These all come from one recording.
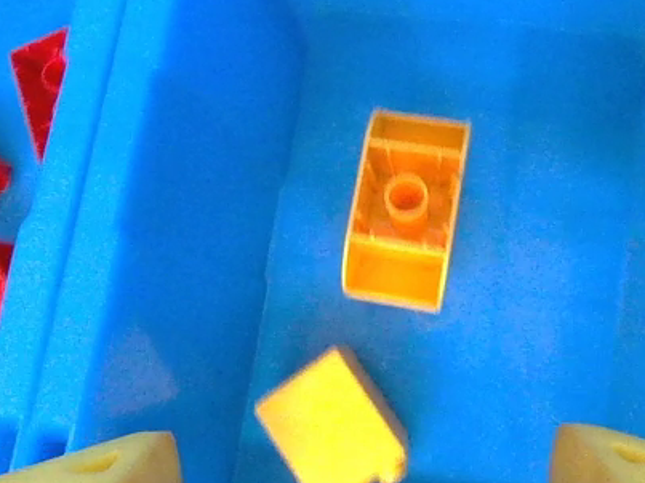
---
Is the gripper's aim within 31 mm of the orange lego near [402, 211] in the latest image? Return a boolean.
True
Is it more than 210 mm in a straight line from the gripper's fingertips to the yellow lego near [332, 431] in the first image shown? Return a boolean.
False
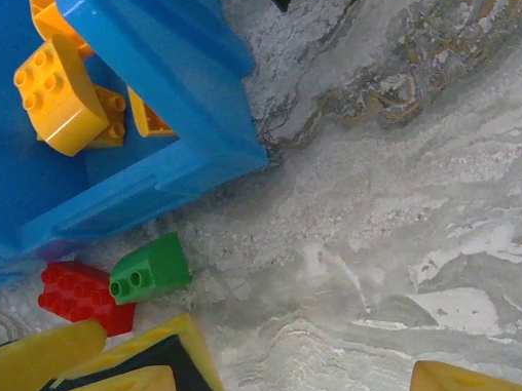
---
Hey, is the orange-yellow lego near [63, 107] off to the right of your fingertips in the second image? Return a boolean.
False
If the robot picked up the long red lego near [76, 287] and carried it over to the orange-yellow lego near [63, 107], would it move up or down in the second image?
Up
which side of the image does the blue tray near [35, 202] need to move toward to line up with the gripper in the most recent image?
Right
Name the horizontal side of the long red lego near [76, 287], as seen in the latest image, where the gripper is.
Right
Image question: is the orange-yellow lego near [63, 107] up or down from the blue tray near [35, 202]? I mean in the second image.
Up
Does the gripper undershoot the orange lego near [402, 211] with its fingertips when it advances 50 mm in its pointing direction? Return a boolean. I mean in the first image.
True
